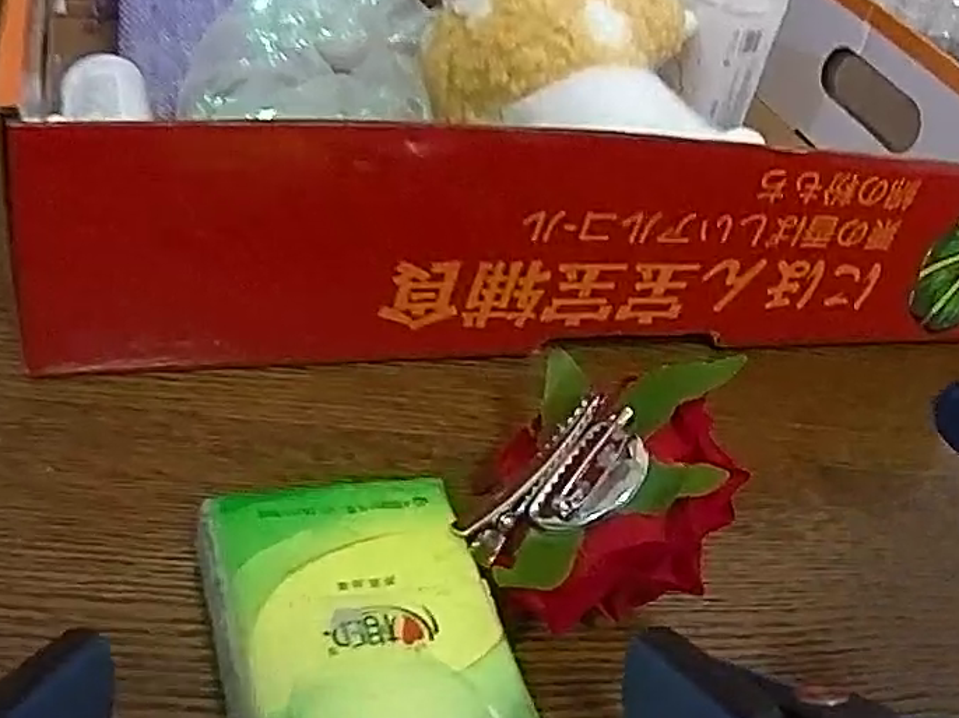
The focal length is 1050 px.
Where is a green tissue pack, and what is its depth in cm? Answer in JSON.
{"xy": [375, 696], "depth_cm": 17.1}
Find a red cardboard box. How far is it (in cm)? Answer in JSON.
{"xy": [895, 204], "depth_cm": 26.6}
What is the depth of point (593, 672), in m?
0.205
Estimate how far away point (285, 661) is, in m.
0.173
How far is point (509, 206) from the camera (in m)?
0.236
